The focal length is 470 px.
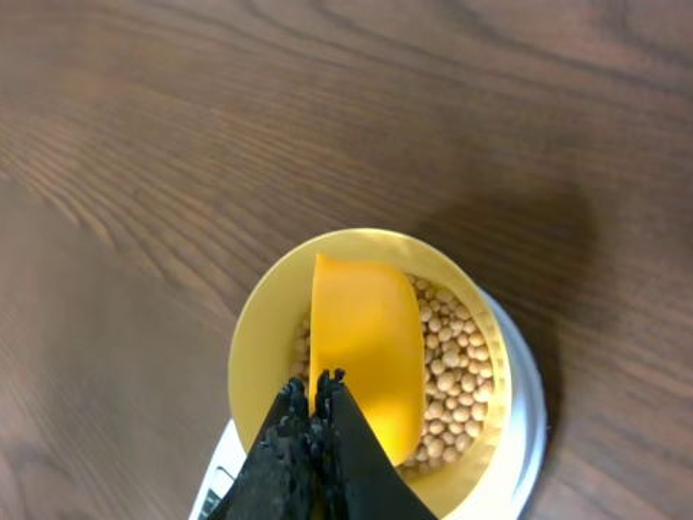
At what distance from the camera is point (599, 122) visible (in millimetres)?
244

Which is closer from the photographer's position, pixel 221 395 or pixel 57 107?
pixel 221 395

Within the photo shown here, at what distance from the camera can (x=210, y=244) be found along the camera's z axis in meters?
0.34

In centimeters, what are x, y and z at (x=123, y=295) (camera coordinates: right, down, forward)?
(-18.6, 2.9, 37.4)

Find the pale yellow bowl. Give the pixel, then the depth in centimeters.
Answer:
(260, 332), 21.8 centimeters

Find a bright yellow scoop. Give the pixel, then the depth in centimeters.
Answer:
(368, 340), 11.2 centimeters

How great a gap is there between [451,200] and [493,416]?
0.13m

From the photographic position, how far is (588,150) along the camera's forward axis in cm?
24.4

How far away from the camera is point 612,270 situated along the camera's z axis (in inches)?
9.05

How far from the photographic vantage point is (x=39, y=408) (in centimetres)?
39.6

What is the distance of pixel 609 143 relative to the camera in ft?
0.79

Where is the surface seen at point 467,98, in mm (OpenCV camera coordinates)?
(68, -93, 276)

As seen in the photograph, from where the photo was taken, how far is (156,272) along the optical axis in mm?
361

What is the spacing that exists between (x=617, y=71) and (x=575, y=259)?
0.10 meters

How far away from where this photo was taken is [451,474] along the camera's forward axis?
189 millimetres

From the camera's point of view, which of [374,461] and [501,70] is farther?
[501,70]

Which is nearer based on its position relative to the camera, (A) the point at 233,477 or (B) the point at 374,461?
(B) the point at 374,461

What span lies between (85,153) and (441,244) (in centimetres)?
36.4

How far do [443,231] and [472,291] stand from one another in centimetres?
9.8

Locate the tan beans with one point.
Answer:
(455, 377)
